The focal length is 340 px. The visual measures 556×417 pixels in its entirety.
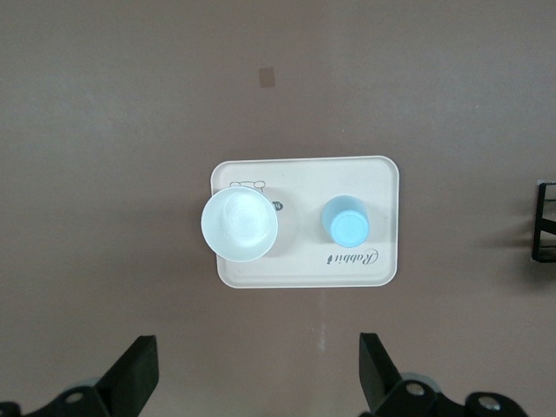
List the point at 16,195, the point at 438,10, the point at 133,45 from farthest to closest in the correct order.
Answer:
the point at 16,195 > the point at 133,45 > the point at 438,10

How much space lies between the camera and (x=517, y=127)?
52.2cm

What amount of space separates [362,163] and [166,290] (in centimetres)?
40.7

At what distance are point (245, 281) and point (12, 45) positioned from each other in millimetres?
544

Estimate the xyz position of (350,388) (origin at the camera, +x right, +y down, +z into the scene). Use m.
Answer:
(0.134, 0.332, 0.620)

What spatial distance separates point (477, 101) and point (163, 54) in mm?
497

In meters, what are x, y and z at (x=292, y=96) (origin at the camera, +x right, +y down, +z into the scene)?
(0.023, -0.177, 0.539)

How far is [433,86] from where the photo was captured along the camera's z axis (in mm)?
521

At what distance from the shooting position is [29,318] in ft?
2.11

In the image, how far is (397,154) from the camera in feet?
1.78

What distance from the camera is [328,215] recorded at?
51.1 cm

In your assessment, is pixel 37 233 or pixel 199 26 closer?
pixel 199 26

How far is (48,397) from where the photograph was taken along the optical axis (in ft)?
2.20

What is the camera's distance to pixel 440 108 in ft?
1.73

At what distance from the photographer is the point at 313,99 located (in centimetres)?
53.8

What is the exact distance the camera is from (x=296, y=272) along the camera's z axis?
1.930 ft

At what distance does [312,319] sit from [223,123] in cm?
37.1

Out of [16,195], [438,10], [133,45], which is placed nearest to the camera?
[438,10]

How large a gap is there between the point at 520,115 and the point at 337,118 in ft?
0.92

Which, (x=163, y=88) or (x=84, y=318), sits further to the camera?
(x=84, y=318)

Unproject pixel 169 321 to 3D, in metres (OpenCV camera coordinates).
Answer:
(-0.199, 0.208, 0.624)

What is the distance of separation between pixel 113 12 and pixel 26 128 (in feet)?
0.80

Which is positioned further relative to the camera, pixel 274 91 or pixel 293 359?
pixel 293 359
